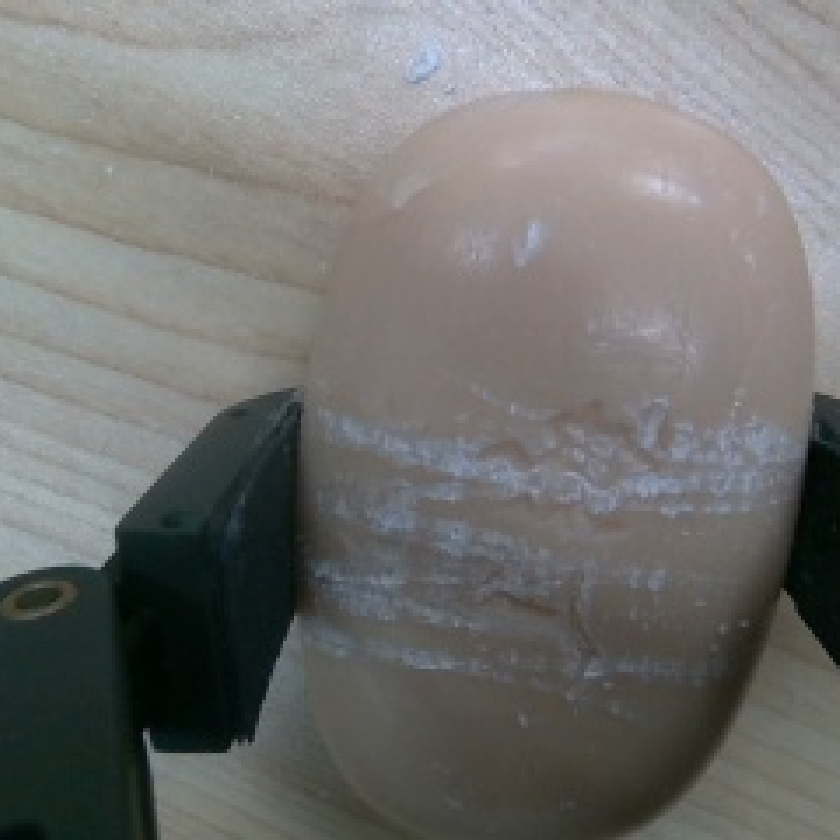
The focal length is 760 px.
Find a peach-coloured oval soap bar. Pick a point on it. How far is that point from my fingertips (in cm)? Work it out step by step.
Where the fingertips would meet: pixel (555, 463), depth: about 11.2 cm
Peach-coloured oval soap bar: pixel (554, 418), depth: about 7.4 cm
Forward = object depth - fingertip depth = 7.4 - 11.2 = -3.8 cm
Right of the fingertips: about -0.3 cm
Down from the fingertips: about -0.7 cm
Total distance = sqrt(forward^2 + right^2 + down^2) = sqrt((-3.8)^2 + (-0.3)^2 + (-0.7)^2) = 3.9 cm
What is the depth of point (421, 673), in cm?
8.1
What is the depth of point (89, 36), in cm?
9.3
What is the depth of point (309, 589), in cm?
8.4
